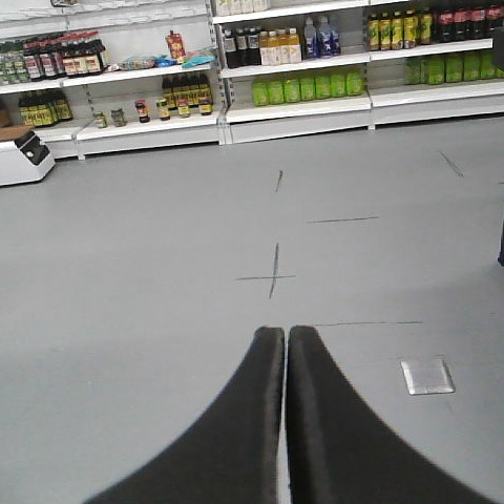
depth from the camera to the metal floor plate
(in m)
1.39
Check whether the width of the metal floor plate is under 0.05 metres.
No
